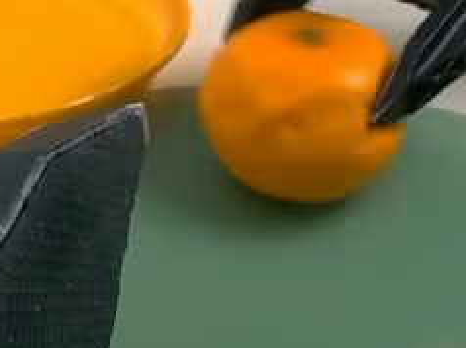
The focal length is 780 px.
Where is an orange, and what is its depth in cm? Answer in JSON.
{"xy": [290, 88], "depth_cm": 25.5}
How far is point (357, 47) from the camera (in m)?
0.275
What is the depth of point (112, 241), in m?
0.088
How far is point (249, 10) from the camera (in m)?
0.308
